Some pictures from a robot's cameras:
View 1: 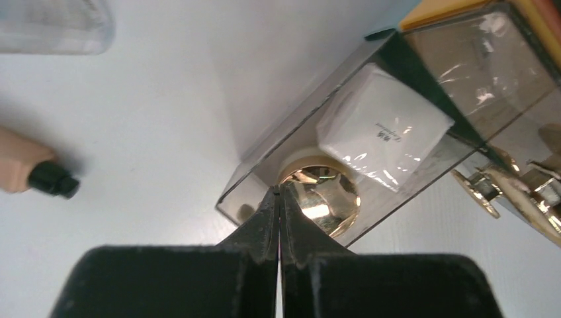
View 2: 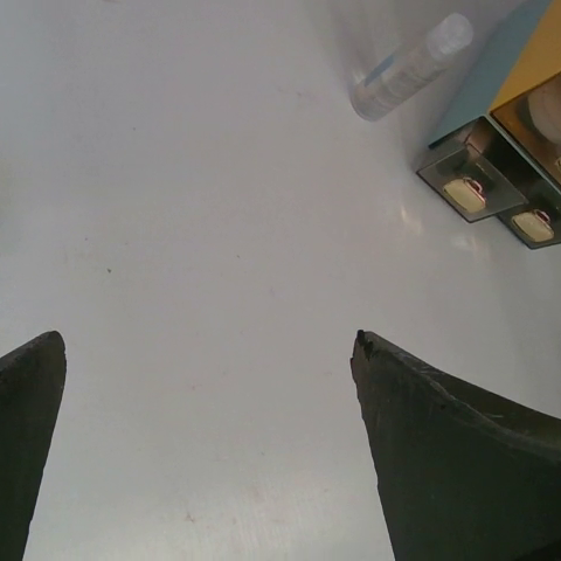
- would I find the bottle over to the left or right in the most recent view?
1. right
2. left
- 1
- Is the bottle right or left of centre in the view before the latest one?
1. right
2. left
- 2
